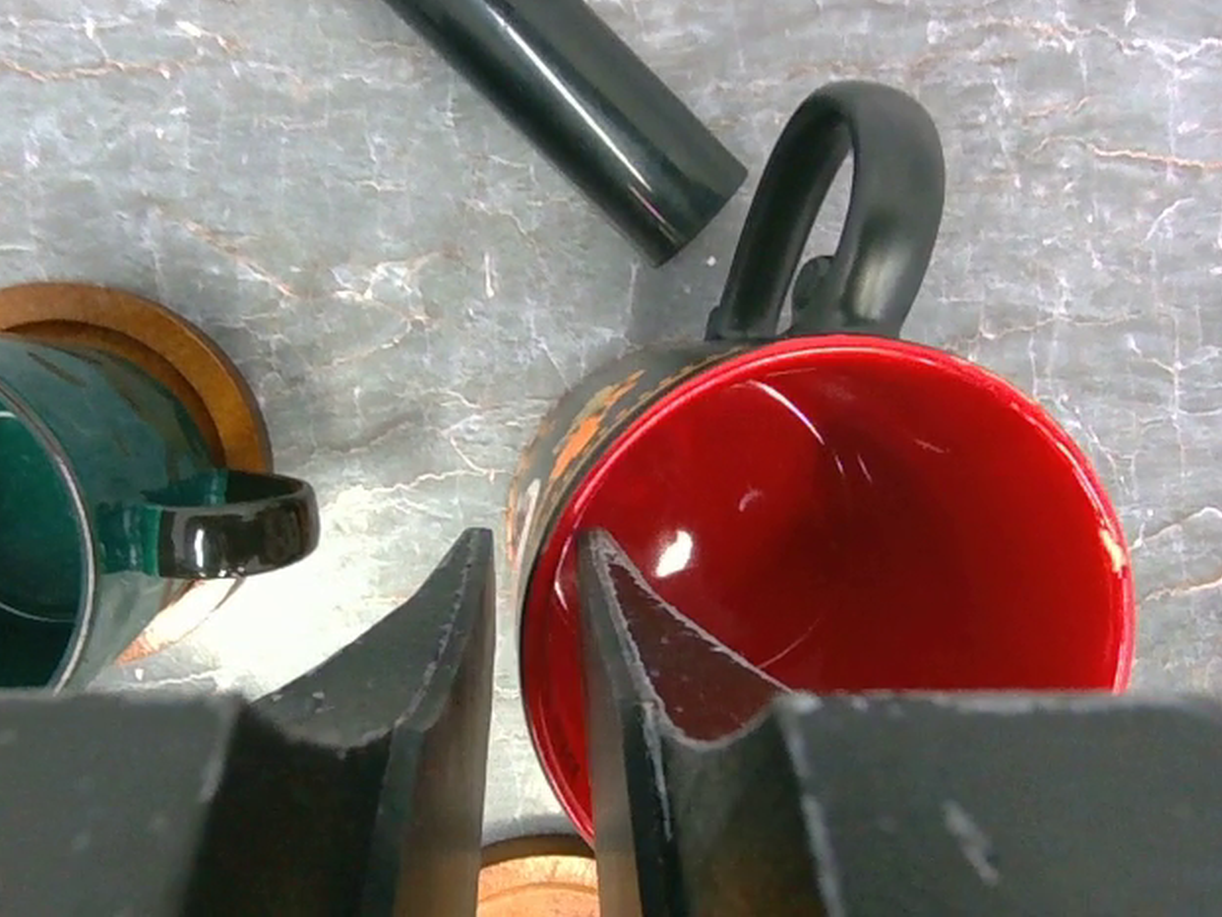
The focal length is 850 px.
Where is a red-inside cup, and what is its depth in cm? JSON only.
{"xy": [841, 494], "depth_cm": 21.8}
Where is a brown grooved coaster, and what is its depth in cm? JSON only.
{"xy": [60, 311], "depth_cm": 23.0}
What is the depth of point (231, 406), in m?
0.24
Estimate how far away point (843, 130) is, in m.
0.16
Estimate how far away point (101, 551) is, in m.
0.16
